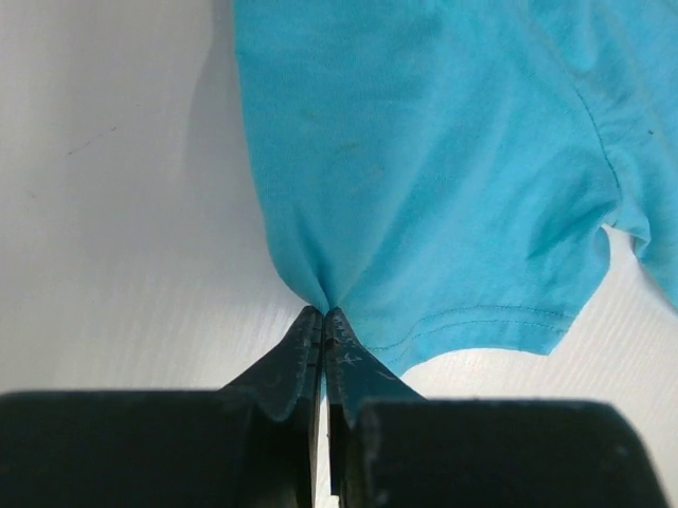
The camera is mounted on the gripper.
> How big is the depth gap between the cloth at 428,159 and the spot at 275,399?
0.098 meters, approximately.
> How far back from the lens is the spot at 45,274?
About 0.167 meters.
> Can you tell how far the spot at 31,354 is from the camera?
Close to 0.175 meters.
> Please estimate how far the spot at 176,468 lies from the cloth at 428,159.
The distance is about 0.157 meters.
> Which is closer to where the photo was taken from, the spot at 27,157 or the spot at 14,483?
The spot at 14,483 is closest.
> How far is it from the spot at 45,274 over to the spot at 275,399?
My estimate is 0.137 meters.
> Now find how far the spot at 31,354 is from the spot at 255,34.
roughly 0.149 meters
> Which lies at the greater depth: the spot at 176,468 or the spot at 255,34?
The spot at 255,34 sits farther back.
